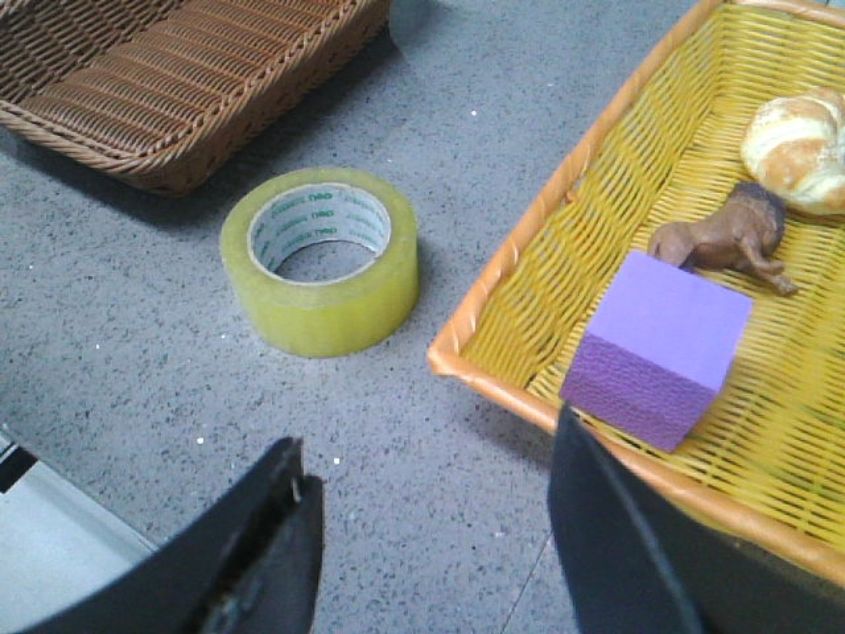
### Suppose the image is rotated so its right edge becomes the top edge. Would the purple block at (x=652, y=359) be above or below the tape?
above

### Is it false that the purple block at (x=652, y=359) sits right of the photo's centre?
no

### If the yellow basket at (x=758, y=469) were nudged away from the picture's centre line, which way would it travel, right or left?
right

